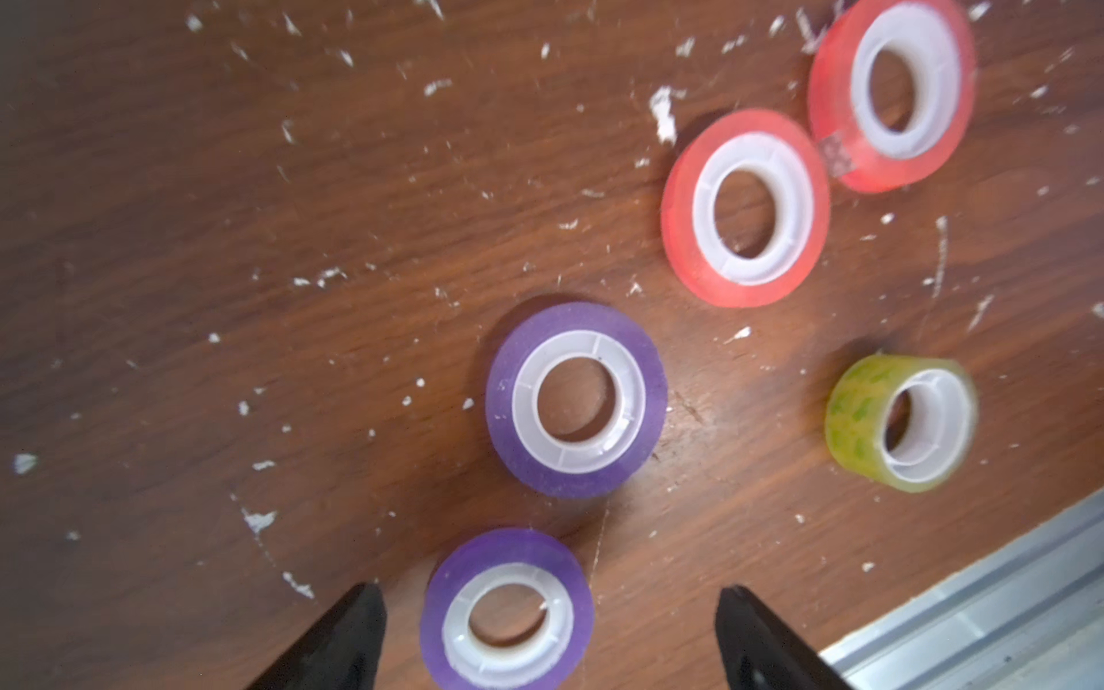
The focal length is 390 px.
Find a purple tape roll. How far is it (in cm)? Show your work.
Location: (508, 556)
Edge pixels: (424, 609), (593, 609)
Span in pixels = 593 - 424 = 169 px
Actual span ≈ 5.2 cm
Depth = focal length * actual span / span in pixels = 390 * 5.2 / 169 = 12.0 cm
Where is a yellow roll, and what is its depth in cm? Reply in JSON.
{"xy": [917, 466], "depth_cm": 13.1}
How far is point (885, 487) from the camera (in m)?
0.150
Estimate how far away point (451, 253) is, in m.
0.107
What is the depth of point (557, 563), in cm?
12.0
